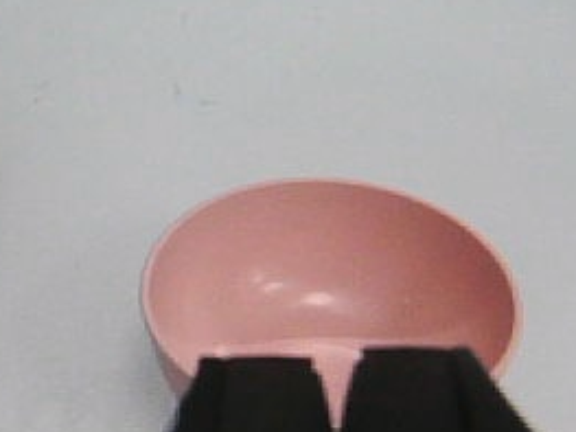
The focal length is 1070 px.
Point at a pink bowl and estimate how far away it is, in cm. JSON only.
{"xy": [309, 268], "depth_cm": 45.3}
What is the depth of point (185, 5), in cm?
70.9
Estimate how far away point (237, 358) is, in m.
0.11
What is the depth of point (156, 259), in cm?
39.9
